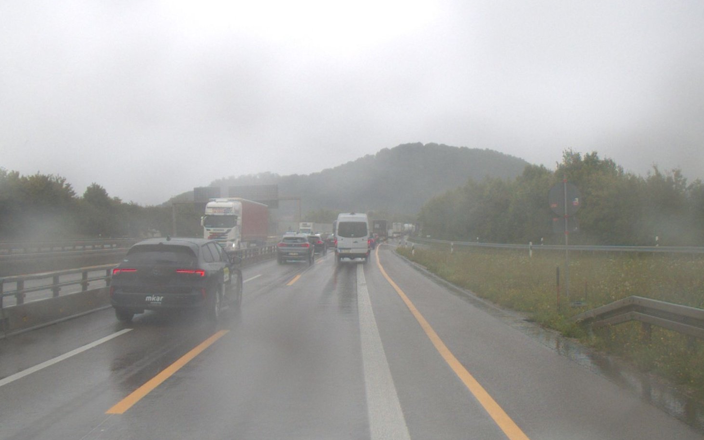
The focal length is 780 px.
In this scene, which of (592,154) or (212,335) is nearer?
(212,335)

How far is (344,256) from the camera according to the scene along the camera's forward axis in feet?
137

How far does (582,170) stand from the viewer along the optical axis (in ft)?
215

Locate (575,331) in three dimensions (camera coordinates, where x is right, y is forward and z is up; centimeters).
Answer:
(366, 1273, -174)

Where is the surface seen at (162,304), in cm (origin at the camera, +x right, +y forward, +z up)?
(-305, 1258, -130)

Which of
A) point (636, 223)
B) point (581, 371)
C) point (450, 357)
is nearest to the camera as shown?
point (581, 371)

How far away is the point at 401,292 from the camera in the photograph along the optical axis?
21684 mm

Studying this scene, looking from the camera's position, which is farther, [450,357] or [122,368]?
[122,368]

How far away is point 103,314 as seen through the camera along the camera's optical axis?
12.7 m

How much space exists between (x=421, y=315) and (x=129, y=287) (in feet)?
19.0

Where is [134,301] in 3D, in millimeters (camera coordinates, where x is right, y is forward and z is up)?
(-3533, 12664, -1266)

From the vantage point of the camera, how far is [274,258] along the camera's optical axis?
158 feet

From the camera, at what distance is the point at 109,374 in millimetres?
12367

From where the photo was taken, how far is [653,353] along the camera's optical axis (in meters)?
9.50

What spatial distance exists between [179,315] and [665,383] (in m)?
7.45

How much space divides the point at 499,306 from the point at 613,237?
43755 mm

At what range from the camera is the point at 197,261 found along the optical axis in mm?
12724

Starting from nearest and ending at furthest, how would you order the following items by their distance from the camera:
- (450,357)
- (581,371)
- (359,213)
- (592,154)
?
(581,371), (450,357), (359,213), (592,154)

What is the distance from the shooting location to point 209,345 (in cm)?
1112

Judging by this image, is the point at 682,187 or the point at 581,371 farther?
the point at 682,187

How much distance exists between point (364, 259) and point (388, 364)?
31.6 metres

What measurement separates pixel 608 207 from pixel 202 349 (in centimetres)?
5496

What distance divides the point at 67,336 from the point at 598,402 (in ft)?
26.0
